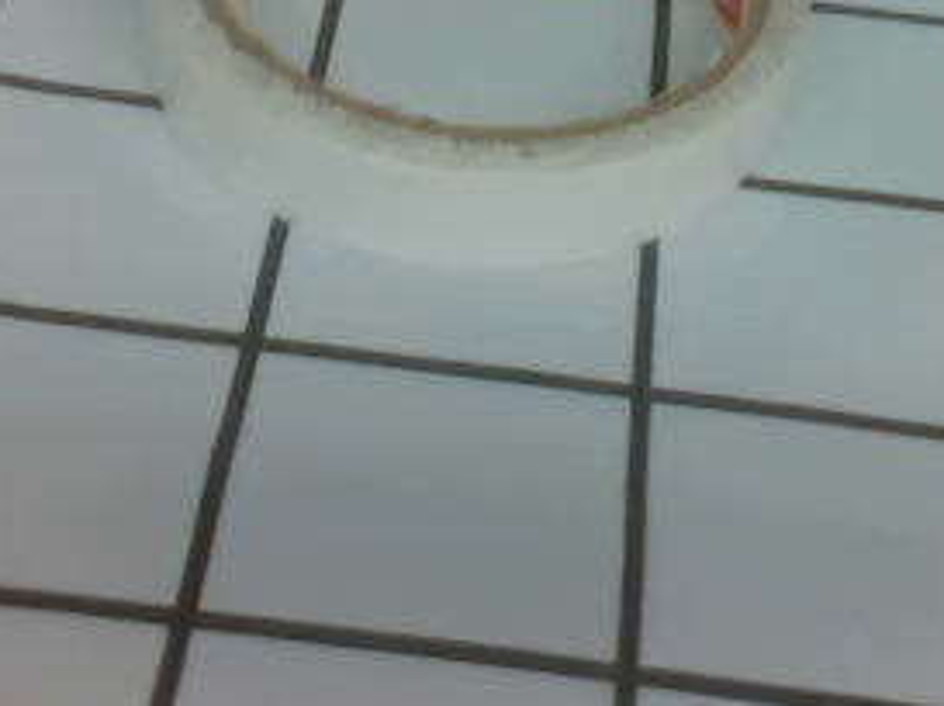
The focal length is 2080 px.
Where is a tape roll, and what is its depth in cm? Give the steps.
Position in the image: (413, 185)
Edges: (150, 13), (803, 13)
Span in pixels = 803 − 150 = 653 px
Physical span ≈ 9.6 cm
Distance = focal length × physical span ÷ span in pixels = 2080 × 9.6 ÷ 653 = 30.6 cm
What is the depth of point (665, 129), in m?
0.290
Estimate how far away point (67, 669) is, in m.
0.239
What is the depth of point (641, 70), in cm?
32.5
